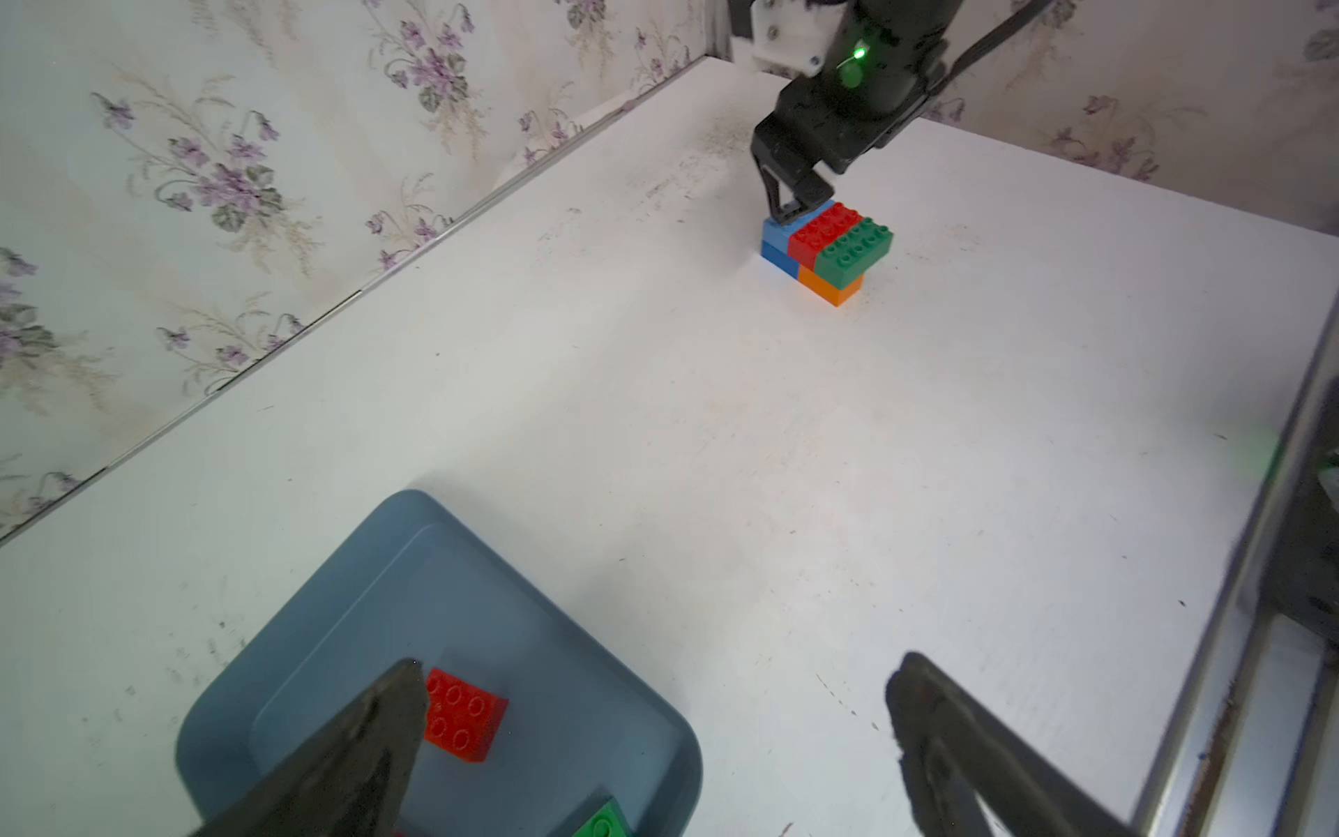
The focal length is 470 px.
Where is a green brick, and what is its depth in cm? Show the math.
Position in the image: (853, 254)
Opposite edges: (823, 278), (885, 226)
Size in pixels = sqrt((885 - 823)**2 + (278 - 226)**2) = 81 px
Physical size ~ 6.7 cm
Distance = focal length * physical size / size in pixels = 470 * 6.7 / 81 = 38.9 cm
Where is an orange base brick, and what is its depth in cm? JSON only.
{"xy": [811, 280], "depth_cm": 43.1}
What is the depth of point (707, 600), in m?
0.311
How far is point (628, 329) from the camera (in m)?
0.444
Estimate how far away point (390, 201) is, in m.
0.547
